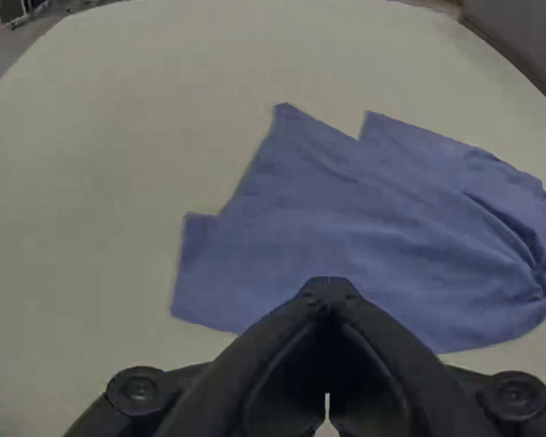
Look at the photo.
**Question:** Find the distance between the spot at [103, 119] and the camera. Give it in centimeters.
**Answer:** 45.5 cm

**Question:** what is distance of the spot at [512, 341] to the camera
Give it in centimeters.
**Answer:** 24.6 cm

**Question:** Compared with the spot at [463, 96], is the spot at [319, 226] farther from the camera? (yes/no)
**Answer:** no

**Question:** Does the spot at [116, 216] lie beyond 30 cm of the camera? (yes/no)
**Answer:** yes

